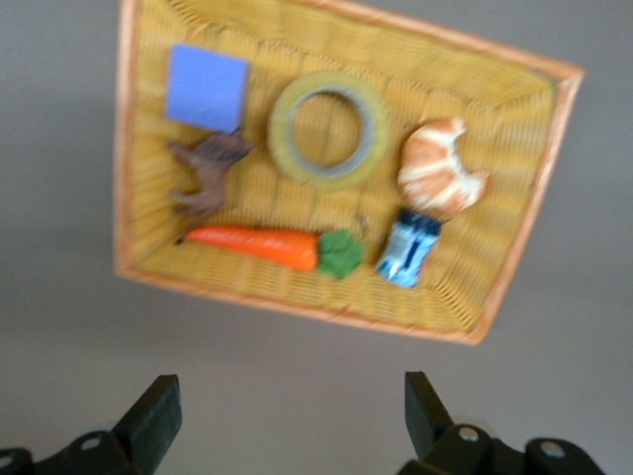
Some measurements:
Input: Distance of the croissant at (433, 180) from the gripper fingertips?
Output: 266 mm
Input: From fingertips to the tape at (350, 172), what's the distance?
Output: 240 mm
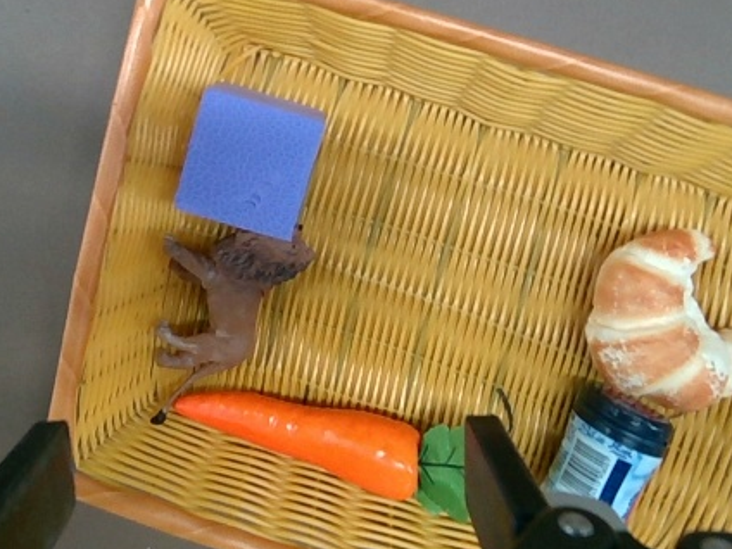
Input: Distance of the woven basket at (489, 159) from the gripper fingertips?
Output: 248 mm
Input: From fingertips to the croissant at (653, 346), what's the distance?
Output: 247 mm
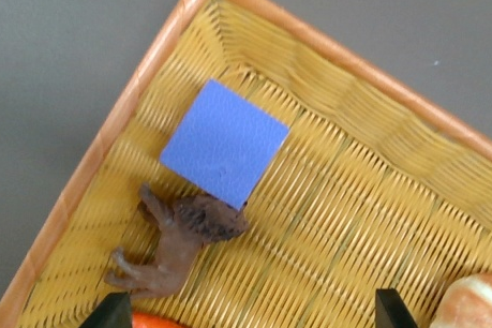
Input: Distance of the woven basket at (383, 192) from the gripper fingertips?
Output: 185 mm
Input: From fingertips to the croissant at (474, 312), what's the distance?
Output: 195 mm
